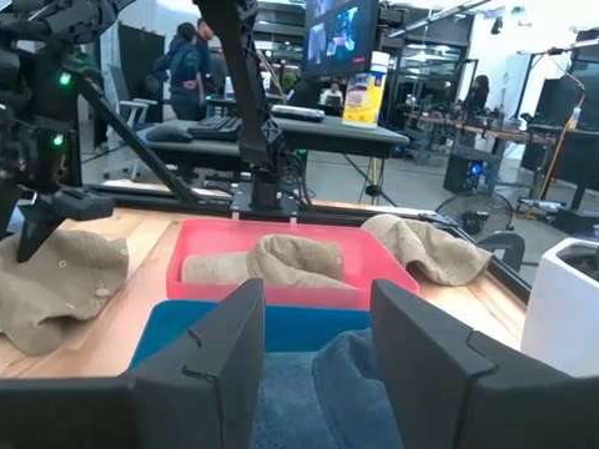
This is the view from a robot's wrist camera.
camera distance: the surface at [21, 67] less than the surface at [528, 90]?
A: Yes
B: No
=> A
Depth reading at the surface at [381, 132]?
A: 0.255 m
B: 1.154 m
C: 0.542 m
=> B
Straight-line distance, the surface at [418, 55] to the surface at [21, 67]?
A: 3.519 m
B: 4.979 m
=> B
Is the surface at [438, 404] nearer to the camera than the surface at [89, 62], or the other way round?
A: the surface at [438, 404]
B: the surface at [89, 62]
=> A
